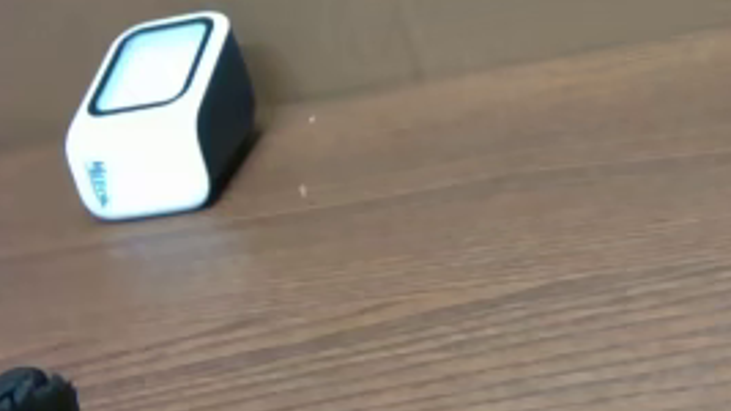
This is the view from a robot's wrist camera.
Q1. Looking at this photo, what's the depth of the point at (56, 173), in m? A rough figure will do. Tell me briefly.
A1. Depth: 0.71 m.

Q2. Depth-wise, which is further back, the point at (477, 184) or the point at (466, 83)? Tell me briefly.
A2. I think the point at (466, 83).

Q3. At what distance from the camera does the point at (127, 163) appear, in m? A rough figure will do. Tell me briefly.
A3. It's 0.58 m away.

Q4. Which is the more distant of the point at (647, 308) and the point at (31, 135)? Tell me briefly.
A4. The point at (31, 135) is further.

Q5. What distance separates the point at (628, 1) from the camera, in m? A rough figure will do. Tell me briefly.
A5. 0.59 m, roughly.

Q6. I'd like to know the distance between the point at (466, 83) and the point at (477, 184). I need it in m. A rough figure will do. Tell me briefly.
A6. Looks like 0.15 m.

